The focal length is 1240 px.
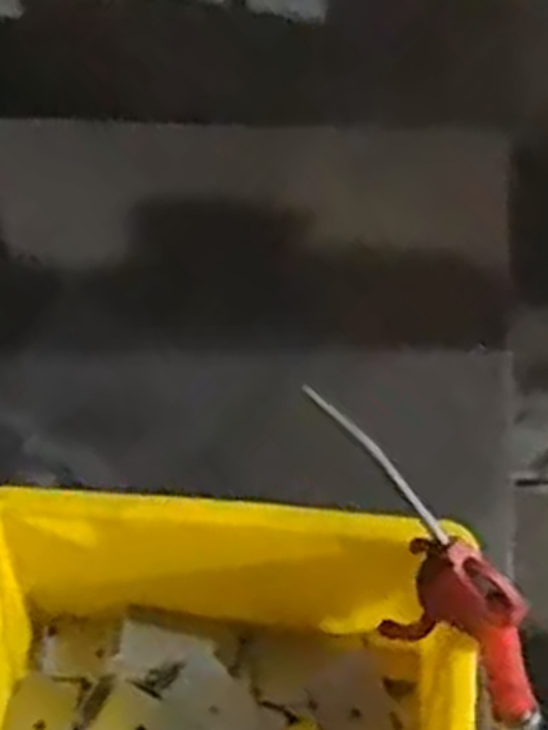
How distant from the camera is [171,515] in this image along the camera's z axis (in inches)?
24.82

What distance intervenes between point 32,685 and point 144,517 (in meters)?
0.130

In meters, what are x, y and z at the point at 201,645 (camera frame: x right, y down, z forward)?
(-0.041, 0.157, 0.679)

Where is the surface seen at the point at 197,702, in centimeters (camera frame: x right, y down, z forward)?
(-4.1, 18.4, 65.8)

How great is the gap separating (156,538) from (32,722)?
0.413ft

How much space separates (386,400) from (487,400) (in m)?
0.061

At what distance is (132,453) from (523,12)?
2.674 feet

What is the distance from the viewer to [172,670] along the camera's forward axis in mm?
666

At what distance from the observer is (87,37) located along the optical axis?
1290 millimetres

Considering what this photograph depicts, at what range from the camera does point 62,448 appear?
78.6cm

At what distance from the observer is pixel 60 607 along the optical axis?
69.5 centimetres

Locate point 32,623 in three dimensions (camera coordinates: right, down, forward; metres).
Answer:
(-0.139, 0.149, 0.696)

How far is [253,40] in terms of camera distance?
1.288 meters

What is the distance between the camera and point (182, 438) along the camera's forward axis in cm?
78.7

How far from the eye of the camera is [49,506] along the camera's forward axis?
62.9 centimetres

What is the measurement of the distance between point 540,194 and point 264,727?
3.174ft

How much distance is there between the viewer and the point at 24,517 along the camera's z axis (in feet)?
2.079
